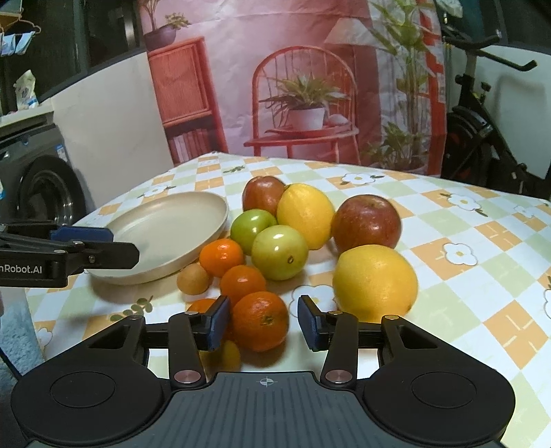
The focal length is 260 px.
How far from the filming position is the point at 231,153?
2.999ft

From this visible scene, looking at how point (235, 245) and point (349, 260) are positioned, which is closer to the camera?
point (349, 260)

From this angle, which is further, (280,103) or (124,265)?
(280,103)

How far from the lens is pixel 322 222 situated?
22.9cm

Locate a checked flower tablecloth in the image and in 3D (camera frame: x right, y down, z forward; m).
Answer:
(458, 254), at (0.199, 0.014, 0.207)

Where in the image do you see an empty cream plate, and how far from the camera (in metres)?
[172, 223], 0.342 metres

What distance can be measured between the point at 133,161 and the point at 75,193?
35.3 cm

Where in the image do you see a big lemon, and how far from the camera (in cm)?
(376,284), 14.2 cm

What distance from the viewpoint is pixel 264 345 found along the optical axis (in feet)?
0.49

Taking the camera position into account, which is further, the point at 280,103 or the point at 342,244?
the point at 280,103

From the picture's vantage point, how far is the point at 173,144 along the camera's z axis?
85.4 centimetres

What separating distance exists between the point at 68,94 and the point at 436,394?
1.55 m

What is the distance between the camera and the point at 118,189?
121.0cm

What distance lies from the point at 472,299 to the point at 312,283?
14.6 centimetres

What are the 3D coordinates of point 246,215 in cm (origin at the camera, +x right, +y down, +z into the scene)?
(-1.7, -2.5, 24.9)

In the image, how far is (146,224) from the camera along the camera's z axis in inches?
13.73

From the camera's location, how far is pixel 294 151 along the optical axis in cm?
94.6

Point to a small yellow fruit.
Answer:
(230,355)

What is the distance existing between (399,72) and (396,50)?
100 millimetres

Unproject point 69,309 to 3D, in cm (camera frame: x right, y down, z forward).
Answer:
(-22.3, 7.8, 22.5)

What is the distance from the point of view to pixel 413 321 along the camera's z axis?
162 millimetres
